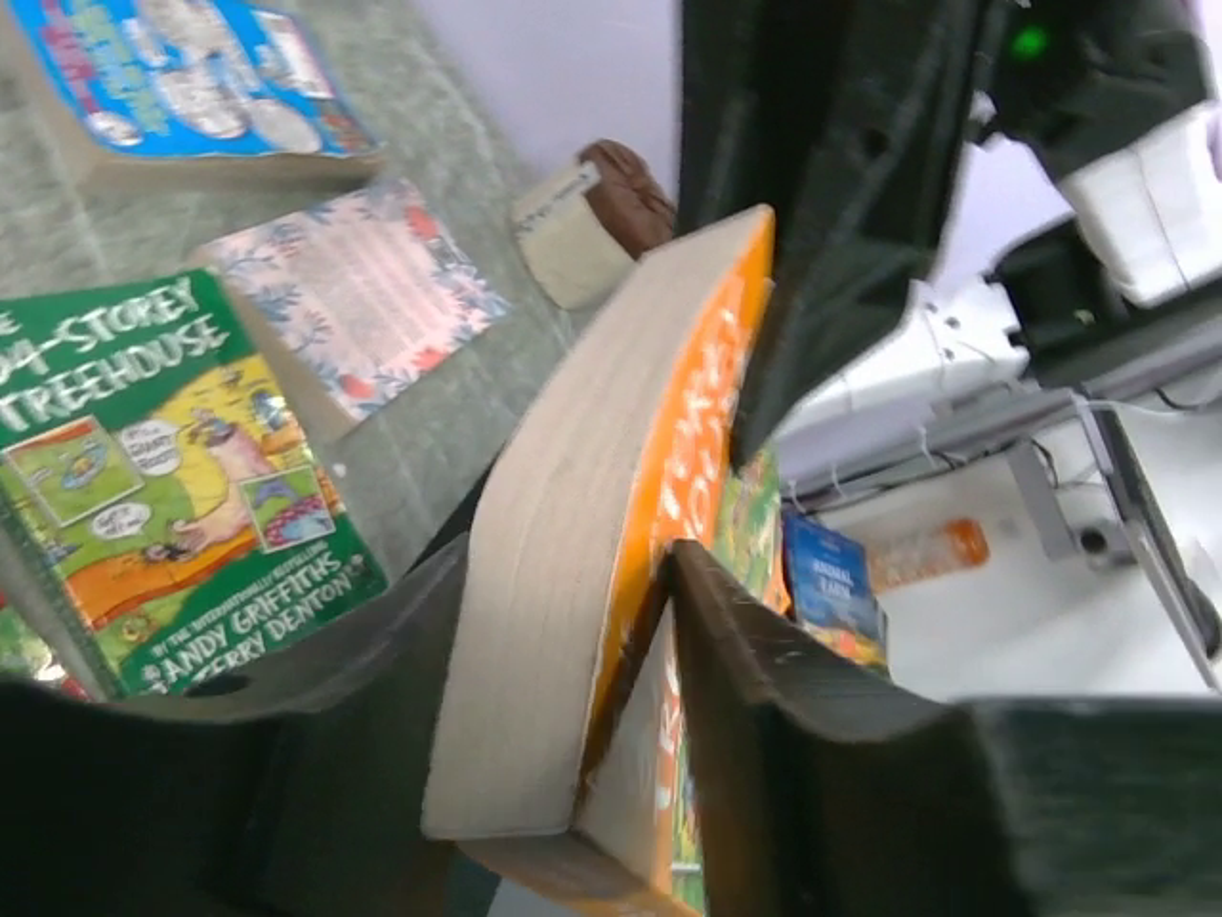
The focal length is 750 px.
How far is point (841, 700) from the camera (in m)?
0.072
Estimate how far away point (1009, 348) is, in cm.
47.2
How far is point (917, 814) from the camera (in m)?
0.036
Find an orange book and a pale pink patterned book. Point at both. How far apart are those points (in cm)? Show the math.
Orange book: pixel (554, 772), depth ~ 10.0 cm
Pale pink patterned book: pixel (363, 285), depth ~ 48.6 cm
Gap in the image plane ~ 21.9 cm
Depth gap = 48.6 - 10.0 = 38.6 cm
Distance = sqrt(gap in the image plane**2 + depth gap**2) = sqrt(21.9**2 + 38.6**2) = 44.4 cm
